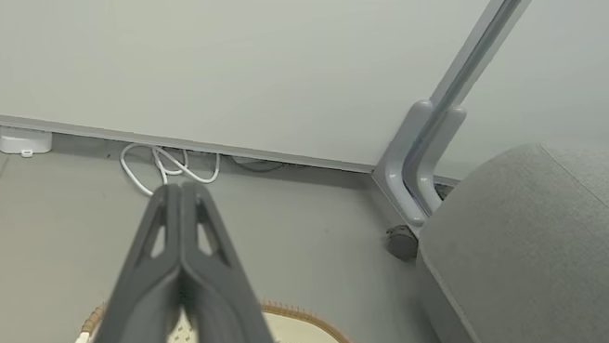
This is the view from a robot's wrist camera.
The camera depth at point <245, 24> is 0.714 meters.
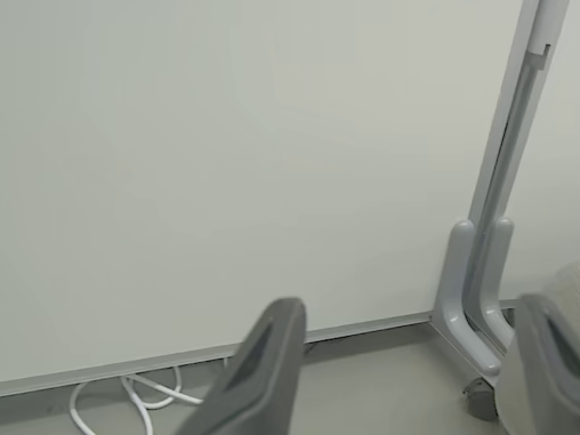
The camera depth at point <27, 34> is 0.560 meters.
